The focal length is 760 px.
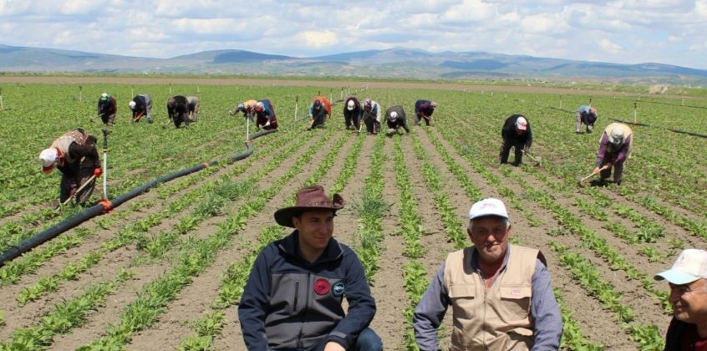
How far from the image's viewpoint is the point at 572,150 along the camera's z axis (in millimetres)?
20748

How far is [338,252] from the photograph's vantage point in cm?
463

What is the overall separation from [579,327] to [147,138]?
16.6m

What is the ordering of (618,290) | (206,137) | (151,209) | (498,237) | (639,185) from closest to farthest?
(498,237)
(618,290)
(151,209)
(639,185)
(206,137)

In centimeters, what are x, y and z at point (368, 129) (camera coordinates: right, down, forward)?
(47, -148, 2444)

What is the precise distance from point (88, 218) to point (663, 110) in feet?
133

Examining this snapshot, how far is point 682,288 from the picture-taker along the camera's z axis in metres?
3.63

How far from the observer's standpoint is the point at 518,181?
14.9m

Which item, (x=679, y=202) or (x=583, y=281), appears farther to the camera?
(x=679, y=202)

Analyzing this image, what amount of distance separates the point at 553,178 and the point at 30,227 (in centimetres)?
1007

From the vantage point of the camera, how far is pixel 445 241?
32.4ft

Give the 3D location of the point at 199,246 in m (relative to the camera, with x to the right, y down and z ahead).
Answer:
(-1.86, 0.85, 9.12)

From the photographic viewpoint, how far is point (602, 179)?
14986 millimetres

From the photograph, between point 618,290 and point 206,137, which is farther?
point 206,137

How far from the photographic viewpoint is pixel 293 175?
49.1 ft

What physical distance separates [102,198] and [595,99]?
5127cm

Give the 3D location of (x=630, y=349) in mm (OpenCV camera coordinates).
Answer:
(2245, 1412, 6125)

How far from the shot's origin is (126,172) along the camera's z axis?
15.1 metres

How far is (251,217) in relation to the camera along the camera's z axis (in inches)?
438

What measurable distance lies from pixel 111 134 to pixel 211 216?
11.4 meters

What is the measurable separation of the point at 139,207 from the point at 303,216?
7.65m

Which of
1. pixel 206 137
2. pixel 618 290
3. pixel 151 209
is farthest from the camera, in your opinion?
pixel 206 137

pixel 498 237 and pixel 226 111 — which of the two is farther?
pixel 226 111
